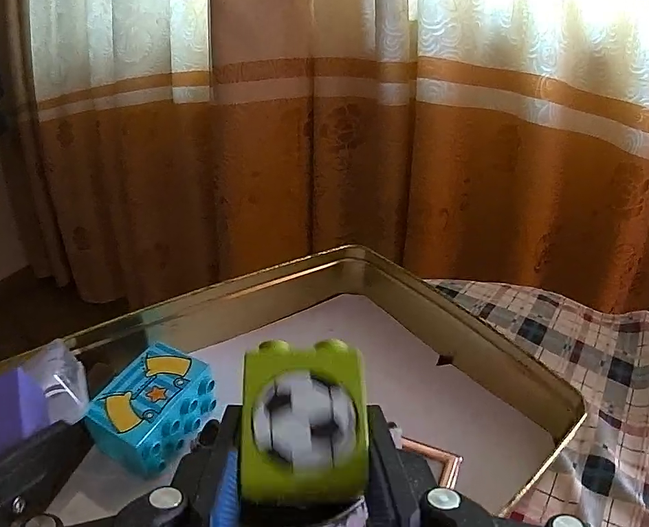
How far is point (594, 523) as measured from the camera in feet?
0.522

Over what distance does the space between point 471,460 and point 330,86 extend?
58.8cm

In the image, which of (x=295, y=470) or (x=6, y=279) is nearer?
(x=295, y=470)

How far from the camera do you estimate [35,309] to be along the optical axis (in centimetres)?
133.9

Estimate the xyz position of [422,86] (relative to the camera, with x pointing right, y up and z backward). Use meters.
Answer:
(0.138, 0.249, -0.544)

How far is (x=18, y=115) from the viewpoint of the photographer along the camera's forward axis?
1084 mm

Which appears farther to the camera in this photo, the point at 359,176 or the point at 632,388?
the point at 359,176

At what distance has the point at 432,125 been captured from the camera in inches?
22.09

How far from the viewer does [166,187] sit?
93.6 cm

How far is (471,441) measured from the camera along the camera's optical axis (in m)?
0.206

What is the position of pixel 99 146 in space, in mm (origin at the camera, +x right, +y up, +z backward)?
(-603, 334, -1006)

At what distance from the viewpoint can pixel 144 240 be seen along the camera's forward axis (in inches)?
39.57

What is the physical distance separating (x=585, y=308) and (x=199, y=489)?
0.361 m

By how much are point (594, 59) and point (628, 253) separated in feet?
0.897

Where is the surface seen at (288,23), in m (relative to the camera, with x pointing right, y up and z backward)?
(-0.050, 0.373, -0.578)

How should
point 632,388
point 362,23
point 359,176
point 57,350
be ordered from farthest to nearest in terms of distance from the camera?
point 359,176, point 362,23, point 632,388, point 57,350

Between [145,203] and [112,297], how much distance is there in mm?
499

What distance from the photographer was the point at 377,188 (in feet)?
2.170

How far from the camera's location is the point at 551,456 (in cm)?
14.8

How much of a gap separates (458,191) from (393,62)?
8.32 inches

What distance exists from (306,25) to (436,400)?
588 mm

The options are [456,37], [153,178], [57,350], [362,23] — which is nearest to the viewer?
[57,350]

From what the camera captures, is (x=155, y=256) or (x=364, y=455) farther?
(x=155, y=256)
